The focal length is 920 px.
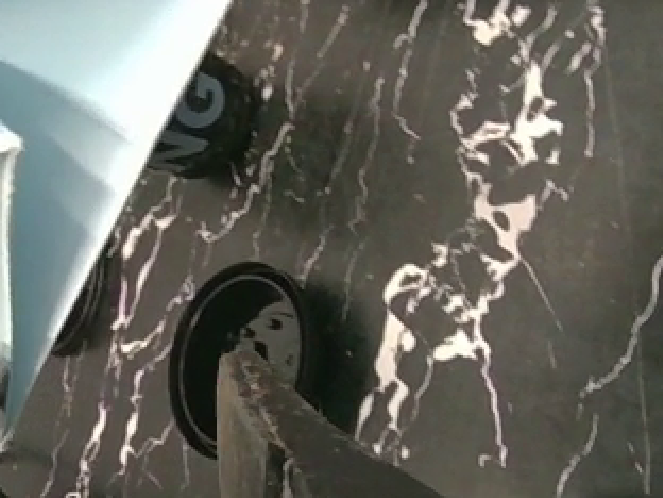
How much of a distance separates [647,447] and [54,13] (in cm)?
23.2

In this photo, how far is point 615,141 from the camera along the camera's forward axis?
33.6 cm

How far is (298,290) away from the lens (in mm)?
402

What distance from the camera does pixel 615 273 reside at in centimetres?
32.4

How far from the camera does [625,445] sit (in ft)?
1.009

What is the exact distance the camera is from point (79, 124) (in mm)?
146

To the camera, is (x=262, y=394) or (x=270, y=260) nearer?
(x=262, y=394)

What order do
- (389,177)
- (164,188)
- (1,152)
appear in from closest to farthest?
(1,152), (389,177), (164,188)

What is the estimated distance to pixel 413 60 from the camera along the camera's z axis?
41.4cm

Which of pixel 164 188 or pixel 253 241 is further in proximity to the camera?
pixel 164 188

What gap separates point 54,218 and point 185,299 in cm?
35.0

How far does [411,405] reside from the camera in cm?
36.8

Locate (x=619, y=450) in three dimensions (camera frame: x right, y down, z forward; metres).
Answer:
(0.087, 0.063, 0.309)

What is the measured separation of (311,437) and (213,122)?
1.213 ft

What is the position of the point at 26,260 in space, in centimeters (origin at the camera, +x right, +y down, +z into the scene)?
(-5.0, 0.2, 14.7)

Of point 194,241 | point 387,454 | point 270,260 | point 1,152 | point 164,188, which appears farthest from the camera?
point 164,188

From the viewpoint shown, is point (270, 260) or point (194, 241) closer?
point (270, 260)

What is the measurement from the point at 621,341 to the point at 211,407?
194mm

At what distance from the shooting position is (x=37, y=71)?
0.481 ft

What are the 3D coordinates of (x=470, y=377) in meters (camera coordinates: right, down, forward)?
(0.049, 0.047, 0.353)

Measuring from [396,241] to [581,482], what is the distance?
124 mm

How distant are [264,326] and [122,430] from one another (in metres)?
0.128

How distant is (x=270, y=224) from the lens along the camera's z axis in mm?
456
